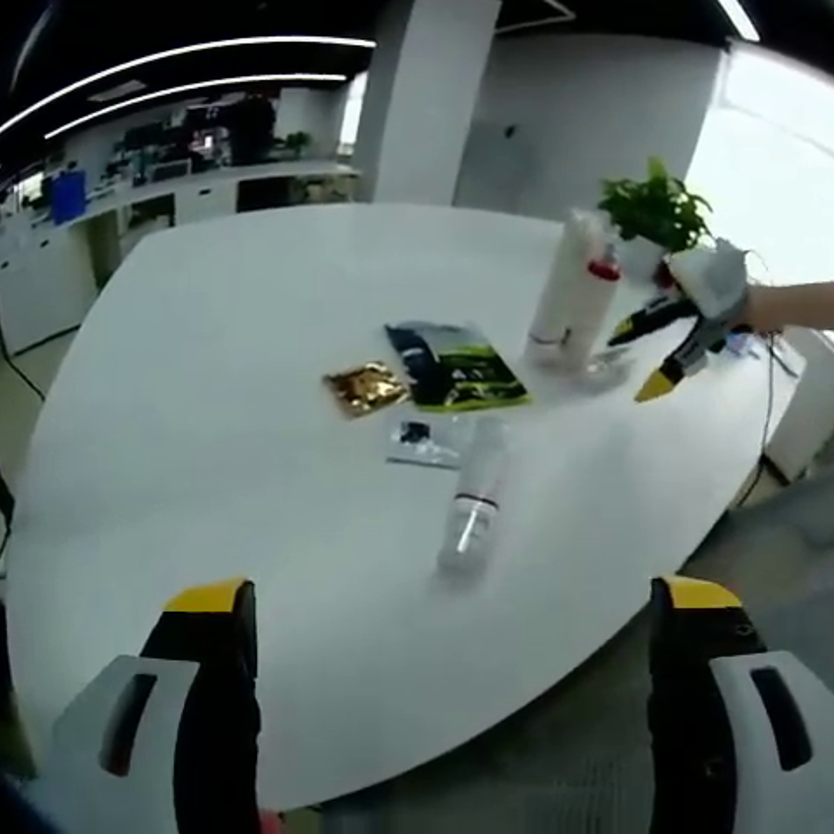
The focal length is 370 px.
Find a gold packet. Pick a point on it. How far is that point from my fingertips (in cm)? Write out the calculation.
Where the fingertips would meet: at (434, 570), depth ≈ 12.4 cm
Gold packet: at (369, 386), depth ≈ 33.0 cm
Ahead = object depth - fingertip depth = 33.0 - 12.4 = 20.6 cm
Right of the fingertips ≈ -6.4 cm
Down from the fingertips ≈ -8.8 cm
Straight-line distance = √(ahead² + right² + down²) = √(20.6² + (-6.4)² + (-8.8)²) = 23.3 cm
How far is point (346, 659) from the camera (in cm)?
16.6
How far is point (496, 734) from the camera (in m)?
0.147
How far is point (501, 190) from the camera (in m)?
2.771
